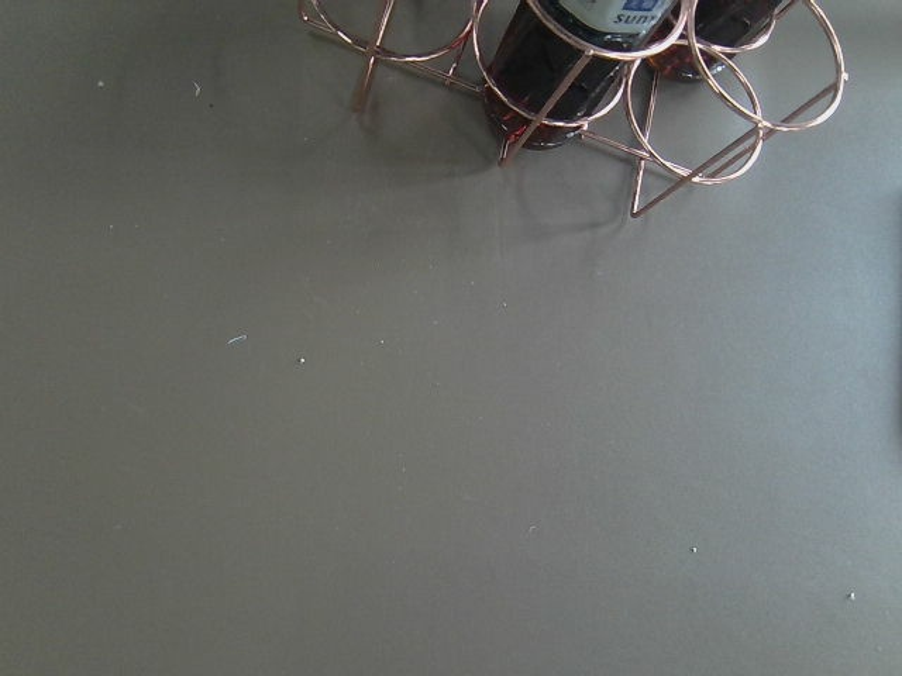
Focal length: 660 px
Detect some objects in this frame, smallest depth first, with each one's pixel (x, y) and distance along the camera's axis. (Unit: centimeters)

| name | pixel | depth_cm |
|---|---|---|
| dark glass bottle | [530, 61] | 33.0 |
| copper wire rack | [460, 64] | 39.6 |

